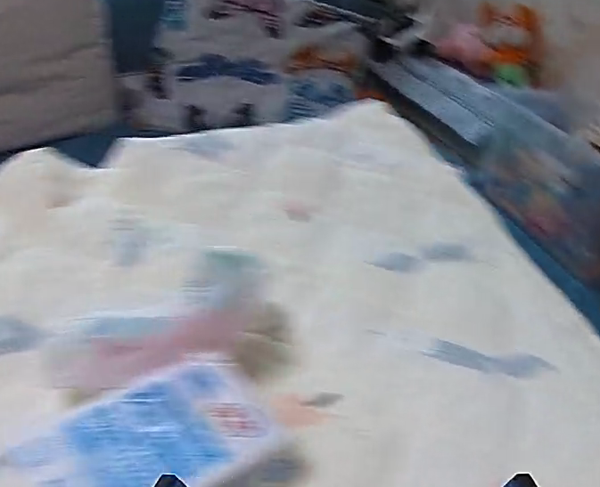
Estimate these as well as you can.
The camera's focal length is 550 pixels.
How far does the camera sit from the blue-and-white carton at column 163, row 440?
20.3 centimeters.
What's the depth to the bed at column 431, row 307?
35.4 centimeters.
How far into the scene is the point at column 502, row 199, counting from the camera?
112.9 centimeters.
